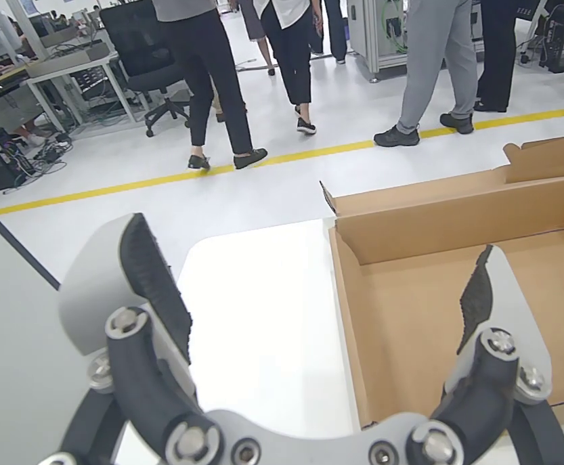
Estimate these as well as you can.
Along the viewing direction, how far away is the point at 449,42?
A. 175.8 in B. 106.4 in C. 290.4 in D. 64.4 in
D
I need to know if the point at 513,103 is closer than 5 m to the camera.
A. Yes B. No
A
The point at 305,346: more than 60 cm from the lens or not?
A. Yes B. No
B
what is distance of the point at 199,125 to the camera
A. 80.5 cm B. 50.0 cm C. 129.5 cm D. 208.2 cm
D
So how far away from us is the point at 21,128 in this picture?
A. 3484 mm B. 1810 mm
A
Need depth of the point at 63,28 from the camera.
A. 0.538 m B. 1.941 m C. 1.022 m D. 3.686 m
D
